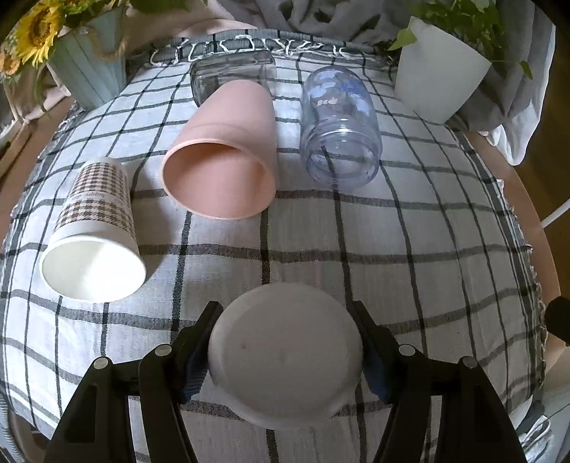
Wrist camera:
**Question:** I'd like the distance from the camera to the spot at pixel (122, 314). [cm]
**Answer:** Depth: 12.6 cm.

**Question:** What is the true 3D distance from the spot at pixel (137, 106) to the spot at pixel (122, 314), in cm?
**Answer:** roughly 28.2 cm

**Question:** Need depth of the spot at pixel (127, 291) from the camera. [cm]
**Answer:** I'd estimate 13.0 cm.

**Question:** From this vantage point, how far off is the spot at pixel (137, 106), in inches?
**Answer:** About 9.6 in.

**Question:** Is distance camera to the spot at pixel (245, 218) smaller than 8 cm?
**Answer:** No.

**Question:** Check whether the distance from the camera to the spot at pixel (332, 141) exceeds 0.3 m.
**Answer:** No.

